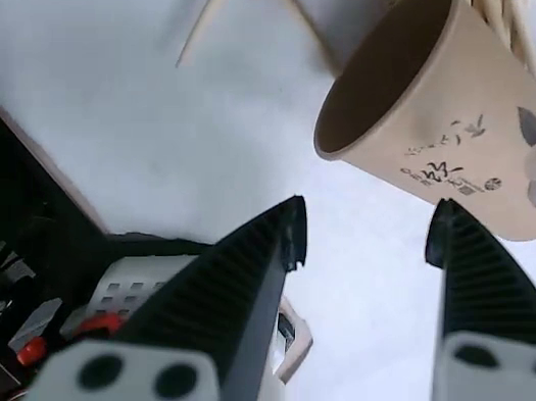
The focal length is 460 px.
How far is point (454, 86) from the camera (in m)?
0.13
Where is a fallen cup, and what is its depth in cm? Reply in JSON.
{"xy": [459, 115], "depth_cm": 13.4}
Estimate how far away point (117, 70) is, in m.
0.20
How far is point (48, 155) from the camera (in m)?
0.21
